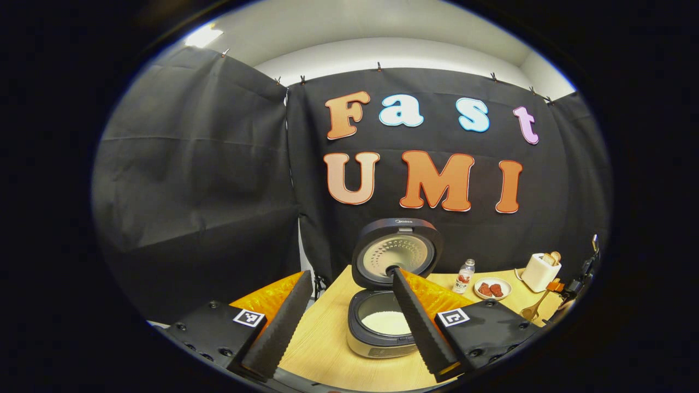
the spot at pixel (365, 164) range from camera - 0.876 meters
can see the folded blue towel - N
